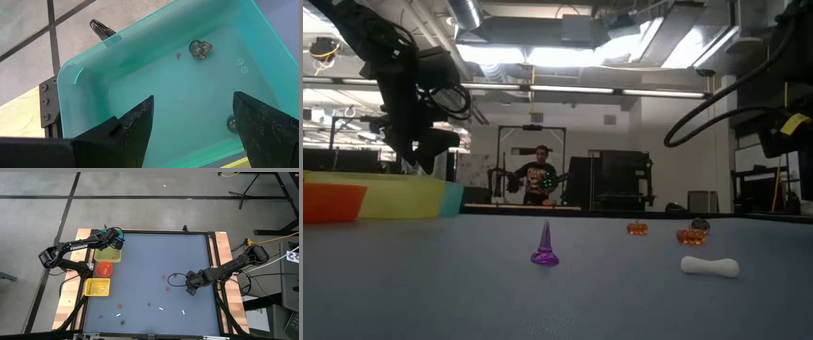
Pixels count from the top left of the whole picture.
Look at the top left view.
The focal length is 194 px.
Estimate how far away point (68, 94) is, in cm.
18.2
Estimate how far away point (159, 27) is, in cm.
17.4
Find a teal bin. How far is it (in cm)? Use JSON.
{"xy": [277, 66], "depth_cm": 14.9}
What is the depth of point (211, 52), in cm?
20.1
